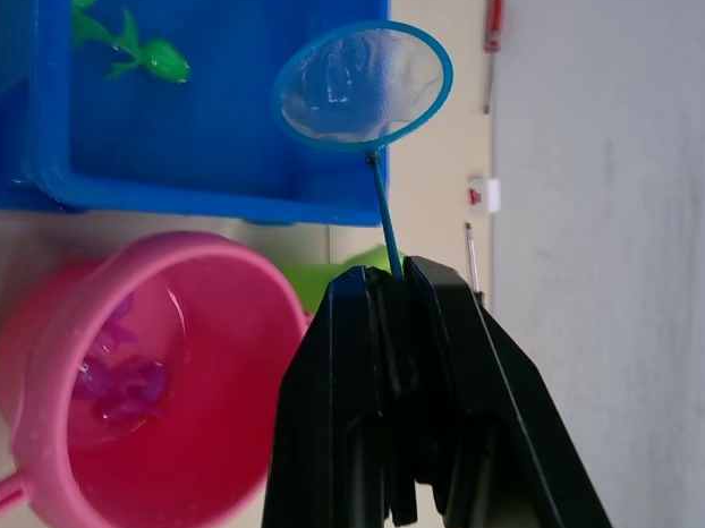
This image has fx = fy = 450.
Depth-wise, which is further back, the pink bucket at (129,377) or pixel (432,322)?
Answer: My answer is the pink bucket at (129,377).
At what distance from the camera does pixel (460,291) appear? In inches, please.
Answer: Around 2.8 in.
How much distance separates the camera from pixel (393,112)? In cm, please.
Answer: 18.4 cm, roughly.
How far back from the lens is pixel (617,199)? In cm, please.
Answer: 57.3 cm from the camera.
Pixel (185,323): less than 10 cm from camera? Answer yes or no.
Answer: No
